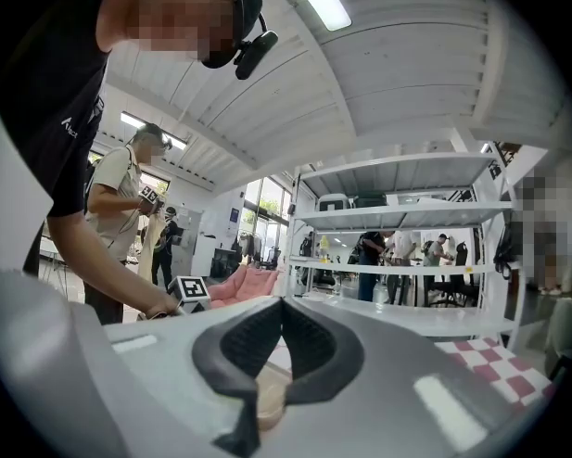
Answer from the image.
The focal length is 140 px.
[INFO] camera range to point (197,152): 2.65 m
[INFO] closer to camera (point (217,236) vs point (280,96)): point (280,96)
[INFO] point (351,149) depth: 1.88 m
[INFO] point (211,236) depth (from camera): 3.84 m
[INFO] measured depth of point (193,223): 3.35 m
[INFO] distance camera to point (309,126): 1.89 m
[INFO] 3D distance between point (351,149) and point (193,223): 3.95 m
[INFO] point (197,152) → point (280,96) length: 2.30 m
